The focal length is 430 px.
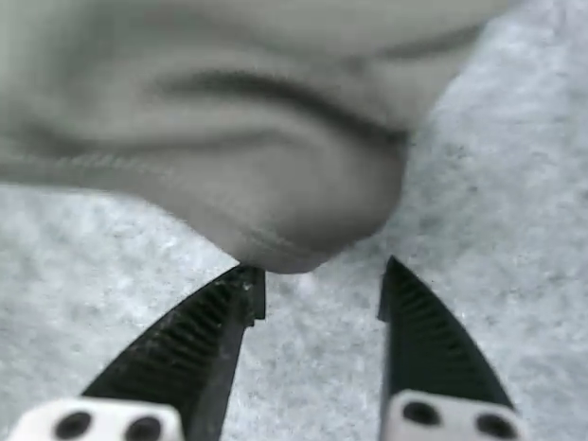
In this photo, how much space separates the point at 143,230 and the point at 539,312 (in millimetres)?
123

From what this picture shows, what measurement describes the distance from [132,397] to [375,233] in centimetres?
7.3

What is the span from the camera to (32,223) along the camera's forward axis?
124 millimetres

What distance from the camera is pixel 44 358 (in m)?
0.16

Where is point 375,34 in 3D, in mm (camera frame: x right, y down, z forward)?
(16, -37, 86)

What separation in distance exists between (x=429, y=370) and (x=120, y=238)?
91 mm

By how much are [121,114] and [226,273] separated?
51mm

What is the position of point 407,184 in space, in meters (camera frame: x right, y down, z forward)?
(0.029, -0.009, 0.110)

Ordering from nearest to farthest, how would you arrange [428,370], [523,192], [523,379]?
1. [428,370]
2. [523,192]
3. [523,379]

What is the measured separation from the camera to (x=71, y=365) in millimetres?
163

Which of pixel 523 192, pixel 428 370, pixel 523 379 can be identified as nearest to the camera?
pixel 428 370

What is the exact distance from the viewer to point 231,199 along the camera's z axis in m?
0.11

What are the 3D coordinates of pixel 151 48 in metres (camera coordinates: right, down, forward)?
(-0.030, -0.037, 0.091)

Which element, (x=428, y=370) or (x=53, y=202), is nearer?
(x=428, y=370)

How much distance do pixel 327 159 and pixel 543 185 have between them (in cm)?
5.6

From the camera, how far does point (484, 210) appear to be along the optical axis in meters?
0.12

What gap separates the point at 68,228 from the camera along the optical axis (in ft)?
0.41

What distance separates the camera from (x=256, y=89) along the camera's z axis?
9.5 cm

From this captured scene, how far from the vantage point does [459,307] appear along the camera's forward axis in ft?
0.45

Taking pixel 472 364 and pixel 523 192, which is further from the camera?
pixel 523 192

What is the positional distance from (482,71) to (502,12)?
1.2 centimetres

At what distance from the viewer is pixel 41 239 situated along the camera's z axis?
128 mm

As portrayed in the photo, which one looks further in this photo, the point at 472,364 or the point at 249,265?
the point at 249,265
